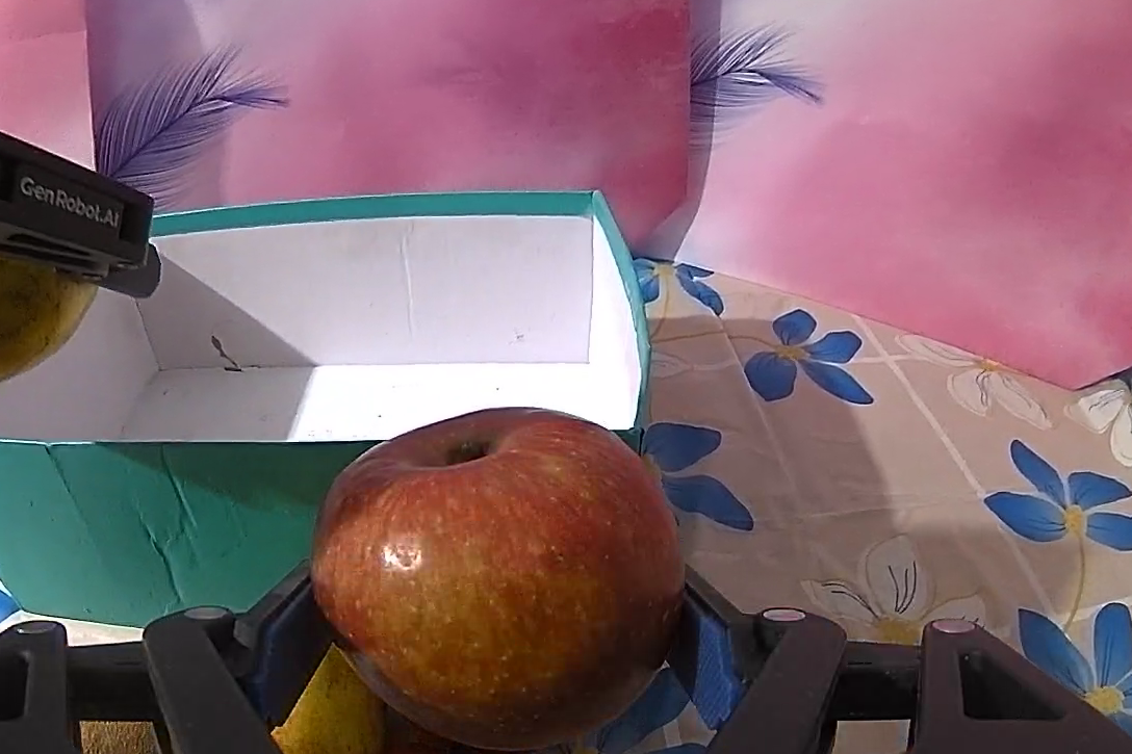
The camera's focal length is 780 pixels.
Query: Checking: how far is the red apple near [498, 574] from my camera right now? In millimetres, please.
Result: 99 mm
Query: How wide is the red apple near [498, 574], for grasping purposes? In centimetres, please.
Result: 5.3 cm
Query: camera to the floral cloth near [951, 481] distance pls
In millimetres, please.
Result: 357 mm
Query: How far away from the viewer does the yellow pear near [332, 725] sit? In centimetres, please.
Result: 22.7 cm
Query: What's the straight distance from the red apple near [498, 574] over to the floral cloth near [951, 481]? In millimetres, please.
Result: 354 mm
